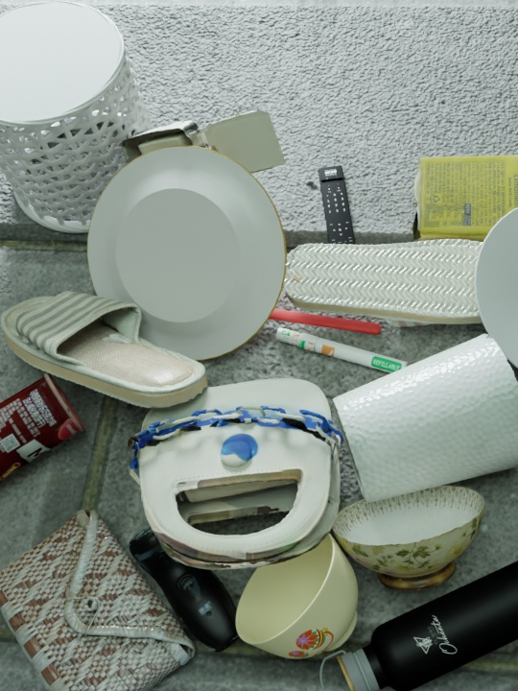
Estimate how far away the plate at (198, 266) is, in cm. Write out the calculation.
Edge pixels: (194, 145), (194, 359)
Actual span across the line of sight ≈ 22.7 cm
Span in pixels = 359 - 145 = 214 px
Focal length ≈ 880 px
Distance = focal length · actual span / span in pixels = 880 · 22.7 / 214 = 93.3 cm
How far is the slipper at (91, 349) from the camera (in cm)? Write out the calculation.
Edge pixels: (4, 311), (206, 386)
Actual span across the line of sight ≈ 22.1 cm
Span in pixels = √((206 - 4)² + (386 - 311)²) = 215 px
Distance = focal length · actual span / span in pixels = 880 · 22.1 / 215 = 90.5 cm
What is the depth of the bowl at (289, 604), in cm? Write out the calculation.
Edge pixels: (327, 534), (327, 651)
Actual span across the line of sight ≈ 10.6 cm
Span in pixels = 651 - 534 = 117 px
Distance = focal length · actual span / span in pixels = 880 · 10.6 / 117 = 79.7 cm
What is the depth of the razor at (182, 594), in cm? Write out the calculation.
Edge pixels: (146, 528), (231, 645)
Actual span across the line of sight ≈ 13.3 cm
Span in pixels = √((231 - 146)² + (645 - 528)²) = 145 px
Distance = focal length · actual span / span in pixels = 880 · 13.3 / 145 = 80.7 cm
